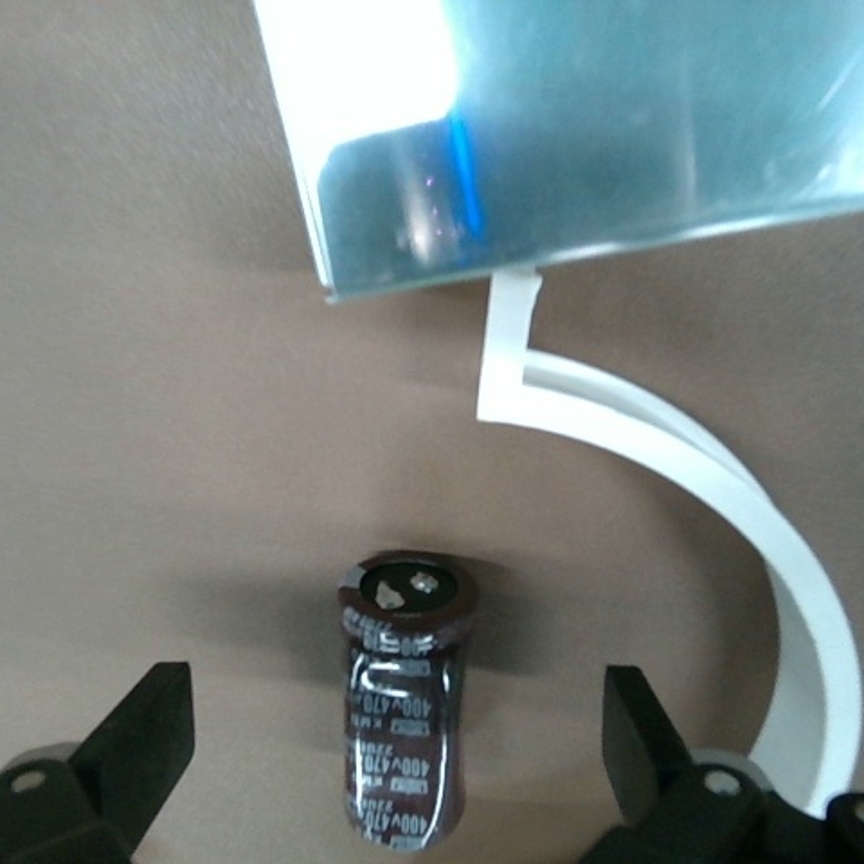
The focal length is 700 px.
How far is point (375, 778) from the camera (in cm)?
15.1
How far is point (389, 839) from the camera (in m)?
0.157
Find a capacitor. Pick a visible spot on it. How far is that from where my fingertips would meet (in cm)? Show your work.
Where the fingertips would meet: at (397, 703), depth ≈ 16.4 cm
Capacitor: at (402, 697), depth ≈ 14.3 cm
Ahead = object depth − fingertip depth = 14.3 − 16.4 = -2.1 cm
Right of the fingertips ≈ 0.2 cm
Down from the fingertips ≈ -0.9 cm
Total distance = √(ahead² + right² + down²) = √((-2.1)² + 0.2² + (-0.9)²) = 2.3 cm
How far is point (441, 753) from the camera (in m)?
0.150
